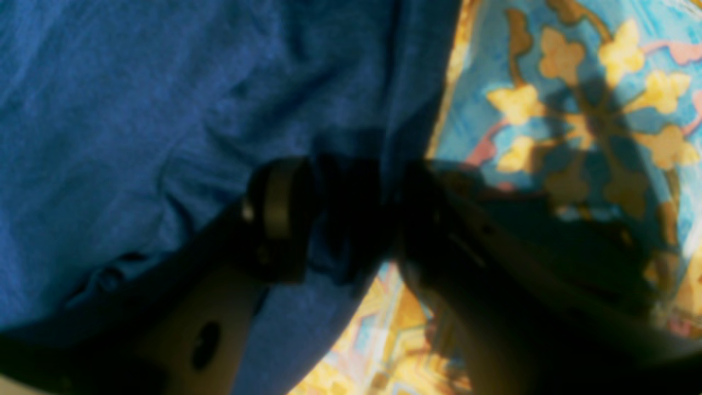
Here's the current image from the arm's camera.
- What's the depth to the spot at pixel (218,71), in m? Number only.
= 0.123
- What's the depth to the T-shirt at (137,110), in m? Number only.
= 0.140
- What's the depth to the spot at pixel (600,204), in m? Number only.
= 0.099
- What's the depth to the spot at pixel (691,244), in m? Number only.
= 0.094
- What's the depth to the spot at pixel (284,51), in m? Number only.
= 0.110
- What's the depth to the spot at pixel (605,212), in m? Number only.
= 0.099
